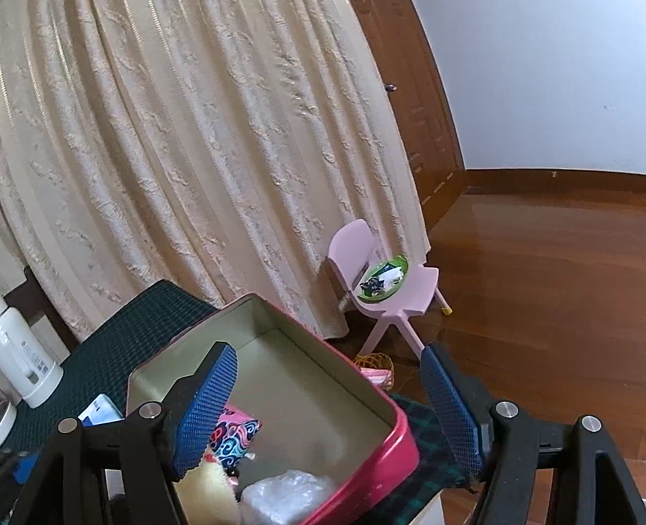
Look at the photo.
Say which is more distant from the camera: the spot at (151, 265) or the spot at (526, 218). the spot at (526, 218)
Which one's nearer, the spot at (220, 192) or the spot at (454, 131)? the spot at (220, 192)
Need depth of the spot at (327, 116) from the camera. Roughly is fine. roughly 112 centimetres
Looking at this photo, what's the depth of the spot at (150, 311)? Roughly is fine. roughly 56 centimetres
Depth estimate for the spot at (368, 289), please. Roughly is fine. roughly 117 centimetres
What distance separates the spot at (327, 116) from the spot at (150, 311)? Roughly is fine. roughly 92 centimetres
